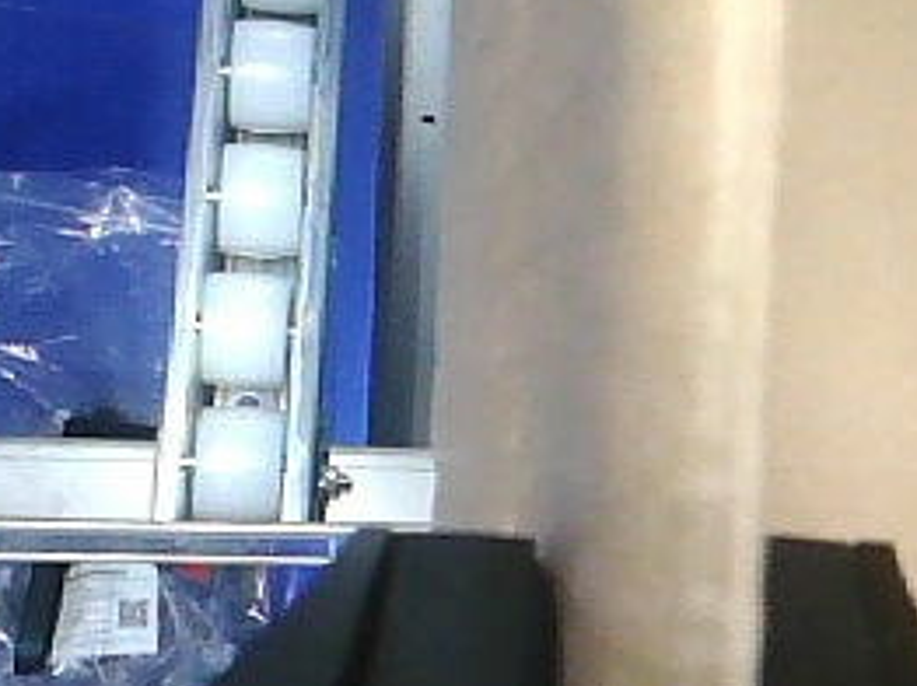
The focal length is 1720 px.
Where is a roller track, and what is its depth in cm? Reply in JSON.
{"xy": [246, 33], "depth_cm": 48.3}
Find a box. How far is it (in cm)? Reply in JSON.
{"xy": [624, 33], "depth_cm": 9.7}
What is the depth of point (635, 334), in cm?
9.5
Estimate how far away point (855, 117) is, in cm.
32.9
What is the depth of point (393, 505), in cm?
44.1
